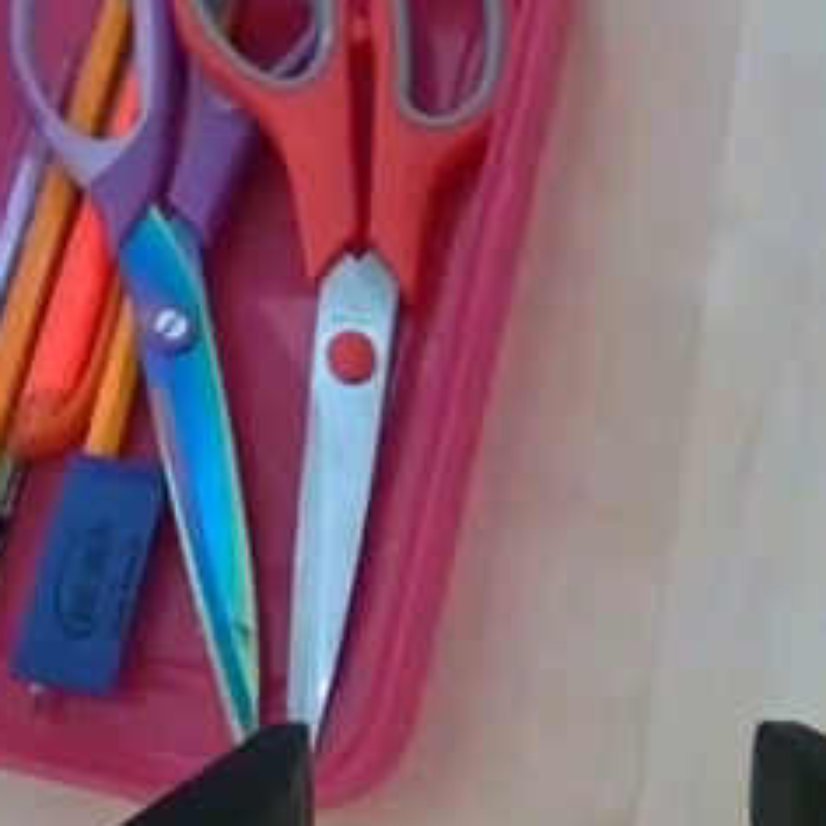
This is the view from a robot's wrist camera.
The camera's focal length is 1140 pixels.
Which half of the picture (left or right) would you mask so that the blue eraser stays visible?
Right
Which border of the frame, right or left, lies furthest from the blue eraser?
Right
